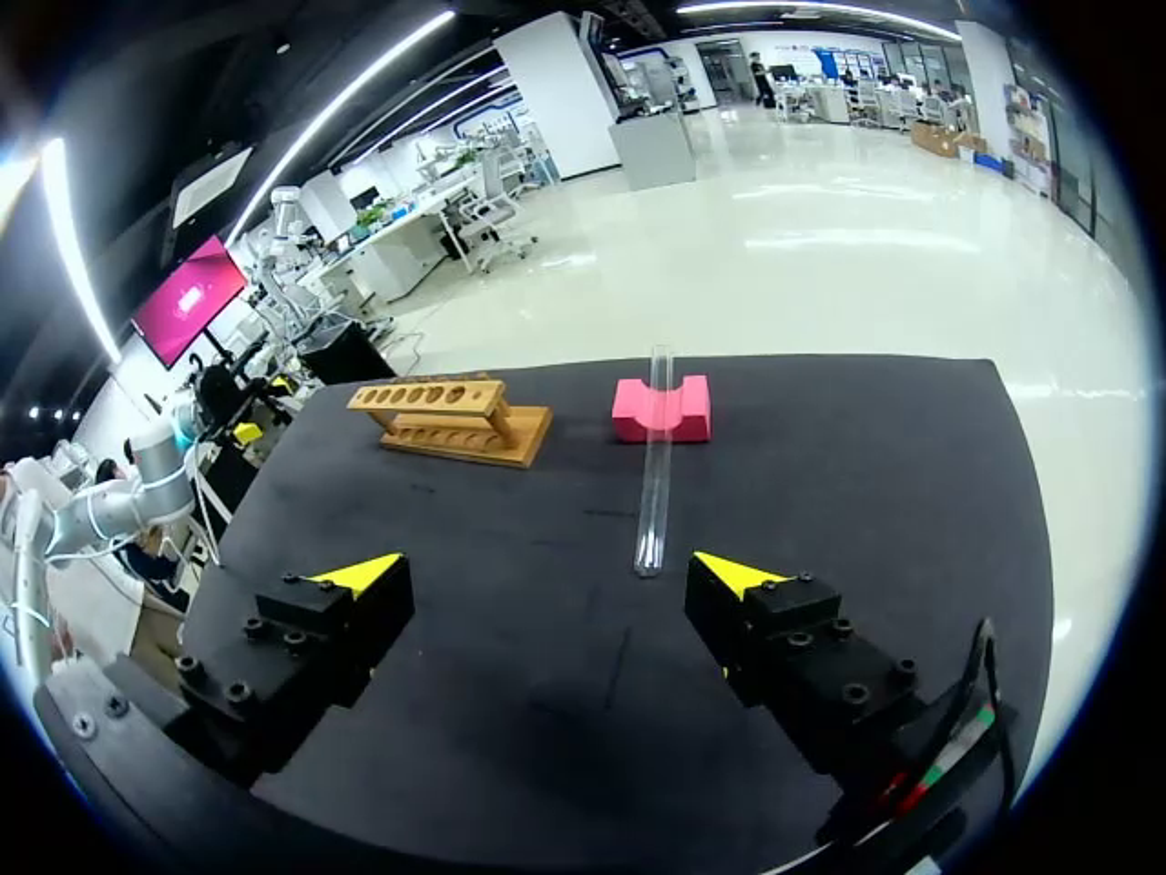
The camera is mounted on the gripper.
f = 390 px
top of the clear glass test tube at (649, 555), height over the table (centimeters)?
3.3
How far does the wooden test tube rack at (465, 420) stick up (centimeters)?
8.5
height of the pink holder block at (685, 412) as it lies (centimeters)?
3.8
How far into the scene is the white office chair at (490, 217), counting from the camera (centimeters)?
284.3
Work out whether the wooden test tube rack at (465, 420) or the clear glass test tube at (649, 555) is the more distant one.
wooden test tube rack
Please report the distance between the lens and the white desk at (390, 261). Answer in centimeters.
336.7
